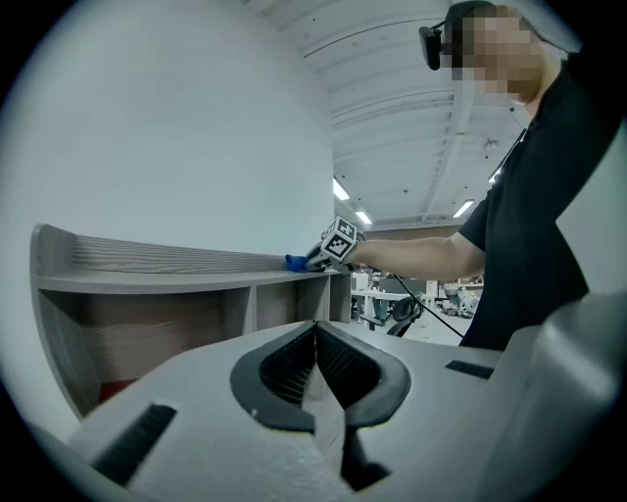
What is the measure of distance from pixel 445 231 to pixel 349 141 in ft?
14.148

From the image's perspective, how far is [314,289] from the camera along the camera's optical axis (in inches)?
20.85

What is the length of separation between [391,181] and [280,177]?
9.758 ft

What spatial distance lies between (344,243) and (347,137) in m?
1.997

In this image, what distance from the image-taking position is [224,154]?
323 millimetres

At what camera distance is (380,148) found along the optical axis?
1508 millimetres

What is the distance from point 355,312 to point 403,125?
11.996 ft

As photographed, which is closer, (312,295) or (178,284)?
(178,284)

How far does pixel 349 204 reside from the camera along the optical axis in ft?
12.696

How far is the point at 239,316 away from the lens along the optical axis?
10.30 inches

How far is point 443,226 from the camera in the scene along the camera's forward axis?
12.481ft

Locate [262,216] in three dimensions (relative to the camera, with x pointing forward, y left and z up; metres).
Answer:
(0.437, 0.158, 0.101)

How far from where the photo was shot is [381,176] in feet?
8.366

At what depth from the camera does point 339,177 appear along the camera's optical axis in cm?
271.4

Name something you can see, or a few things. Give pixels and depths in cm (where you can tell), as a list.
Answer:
- shelf [148, 279]
- cloth [296, 262]: 44.5 cm

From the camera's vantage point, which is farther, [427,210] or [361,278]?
[427,210]

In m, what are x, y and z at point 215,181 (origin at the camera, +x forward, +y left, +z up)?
(0.308, 0.242, 0.165)

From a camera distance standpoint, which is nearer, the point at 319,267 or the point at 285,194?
the point at 319,267
